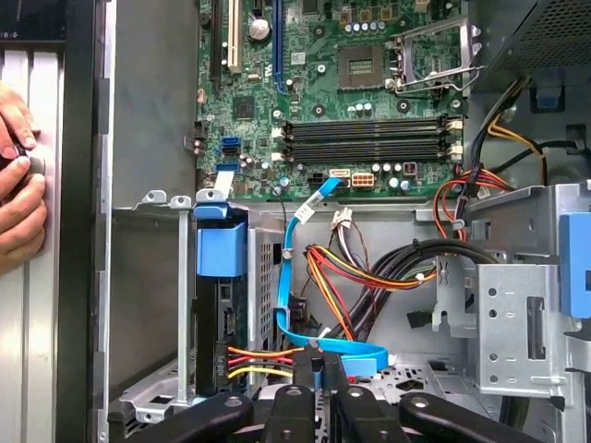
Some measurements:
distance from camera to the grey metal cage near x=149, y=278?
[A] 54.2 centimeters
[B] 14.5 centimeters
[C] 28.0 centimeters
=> C
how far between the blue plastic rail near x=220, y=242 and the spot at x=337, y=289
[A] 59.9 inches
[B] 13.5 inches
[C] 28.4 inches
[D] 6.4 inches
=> D
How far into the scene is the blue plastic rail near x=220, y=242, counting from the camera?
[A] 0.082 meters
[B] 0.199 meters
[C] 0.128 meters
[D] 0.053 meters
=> B
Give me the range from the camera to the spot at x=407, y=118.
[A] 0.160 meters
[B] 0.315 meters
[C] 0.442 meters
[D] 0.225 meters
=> B
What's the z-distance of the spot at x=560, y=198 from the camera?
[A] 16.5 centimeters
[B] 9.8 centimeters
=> A
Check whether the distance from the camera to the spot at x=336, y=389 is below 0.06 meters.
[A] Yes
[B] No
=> B
